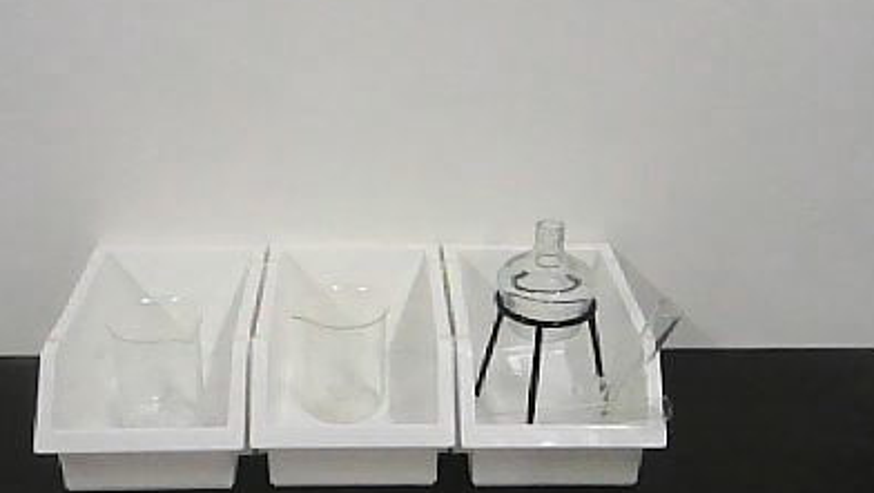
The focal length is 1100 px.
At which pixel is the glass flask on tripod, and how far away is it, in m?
(545, 295), 0.885 m
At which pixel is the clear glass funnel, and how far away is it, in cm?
(634, 324), 88.8 cm
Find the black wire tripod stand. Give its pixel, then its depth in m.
(536, 324), 0.860 m
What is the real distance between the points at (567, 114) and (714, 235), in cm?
18.4
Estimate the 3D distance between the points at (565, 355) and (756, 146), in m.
0.255
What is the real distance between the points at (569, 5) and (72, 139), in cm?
44.3
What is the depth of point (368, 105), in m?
0.954
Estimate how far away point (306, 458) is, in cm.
84.0
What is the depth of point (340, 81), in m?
0.946
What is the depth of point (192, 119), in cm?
95.1
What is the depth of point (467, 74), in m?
0.941
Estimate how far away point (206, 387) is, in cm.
97.5
